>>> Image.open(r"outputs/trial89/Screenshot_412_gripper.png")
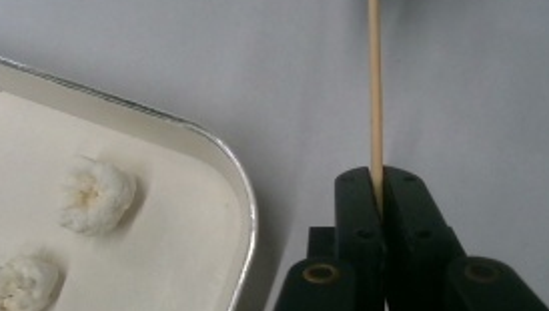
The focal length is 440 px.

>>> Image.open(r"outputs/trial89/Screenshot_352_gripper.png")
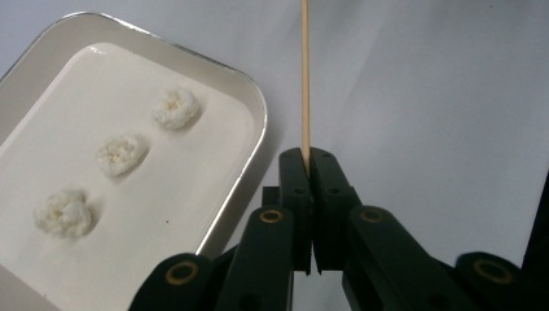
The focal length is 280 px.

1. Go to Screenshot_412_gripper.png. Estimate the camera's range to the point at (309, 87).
139 millimetres.
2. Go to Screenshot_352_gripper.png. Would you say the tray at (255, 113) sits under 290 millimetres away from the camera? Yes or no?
Yes.
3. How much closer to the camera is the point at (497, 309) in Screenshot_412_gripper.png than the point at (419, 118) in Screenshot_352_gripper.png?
90 millimetres.
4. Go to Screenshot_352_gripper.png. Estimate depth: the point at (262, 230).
65 millimetres.
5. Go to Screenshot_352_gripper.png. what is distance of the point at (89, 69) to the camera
173 millimetres.
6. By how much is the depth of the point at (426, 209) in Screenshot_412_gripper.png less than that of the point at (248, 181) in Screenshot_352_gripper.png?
68 millimetres.
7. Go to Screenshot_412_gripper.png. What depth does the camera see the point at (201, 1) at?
152 millimetres.
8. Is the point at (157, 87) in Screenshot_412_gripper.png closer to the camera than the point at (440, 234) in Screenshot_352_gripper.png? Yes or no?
No.
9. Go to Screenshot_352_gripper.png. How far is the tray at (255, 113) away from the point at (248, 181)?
36 millimetres.
